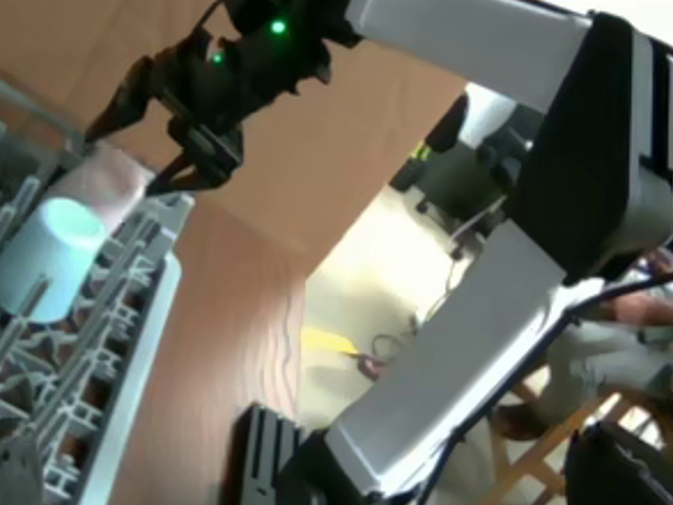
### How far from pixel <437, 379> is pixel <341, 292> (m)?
Best guess: 2.601 metres.

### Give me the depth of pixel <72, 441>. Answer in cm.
That's 57.3 centimetres.

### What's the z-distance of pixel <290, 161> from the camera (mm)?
Roughly 983 millimetres.

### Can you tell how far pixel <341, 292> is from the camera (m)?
3.066 metres, roughly.

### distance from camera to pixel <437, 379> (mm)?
Approximately 467 millimetres.

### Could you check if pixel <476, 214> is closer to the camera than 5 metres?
yes

